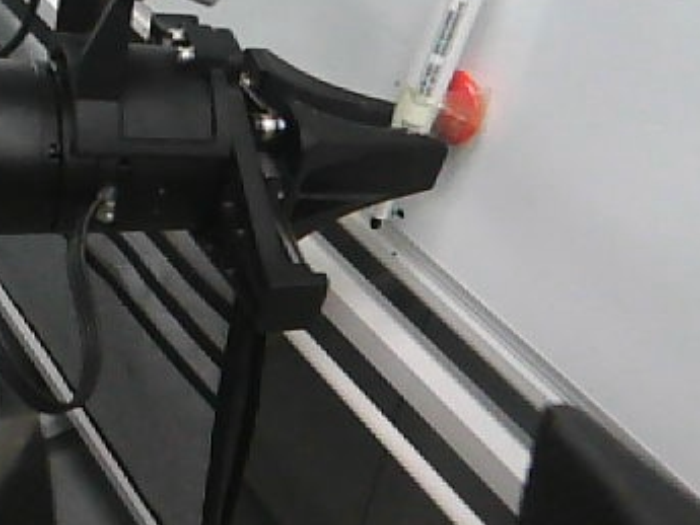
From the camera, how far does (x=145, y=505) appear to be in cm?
77.5

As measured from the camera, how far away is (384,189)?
0.35m

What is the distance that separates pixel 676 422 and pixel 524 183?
0.09m

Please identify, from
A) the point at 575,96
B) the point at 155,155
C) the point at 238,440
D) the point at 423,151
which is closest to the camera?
the point at 155,155

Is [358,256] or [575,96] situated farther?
[358,256]

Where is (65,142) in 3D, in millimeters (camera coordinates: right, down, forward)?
(-84, -35, 288)

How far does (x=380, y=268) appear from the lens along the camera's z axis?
1.436 feet

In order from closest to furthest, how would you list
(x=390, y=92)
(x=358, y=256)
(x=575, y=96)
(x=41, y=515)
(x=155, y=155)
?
(x=41, y=515) → (x=155, y=155) → (x=575, y=96) → (x=390, y=92) → (x=358, y=256)

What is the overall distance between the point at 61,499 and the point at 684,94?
111.3cm

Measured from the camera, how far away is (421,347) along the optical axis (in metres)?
0.44

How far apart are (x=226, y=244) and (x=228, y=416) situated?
32.5 cm

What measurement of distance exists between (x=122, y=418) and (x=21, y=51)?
40.3cm

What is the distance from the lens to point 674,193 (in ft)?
1.01

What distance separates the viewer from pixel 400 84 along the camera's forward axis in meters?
0.39

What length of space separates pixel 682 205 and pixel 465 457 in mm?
160

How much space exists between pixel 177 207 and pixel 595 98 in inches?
5.44

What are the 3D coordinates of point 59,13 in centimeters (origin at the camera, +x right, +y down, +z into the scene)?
(-9.5, -8.2, 31.9)

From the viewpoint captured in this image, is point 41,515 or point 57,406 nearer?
point 41,515

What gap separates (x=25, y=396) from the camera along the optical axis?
0.33 meters

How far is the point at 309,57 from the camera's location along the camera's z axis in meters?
0.43

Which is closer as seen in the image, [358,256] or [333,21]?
[333,21]

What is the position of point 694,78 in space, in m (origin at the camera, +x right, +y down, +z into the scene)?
(0.099, -0.053, 0.291)

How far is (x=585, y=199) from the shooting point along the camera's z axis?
0.34 metres
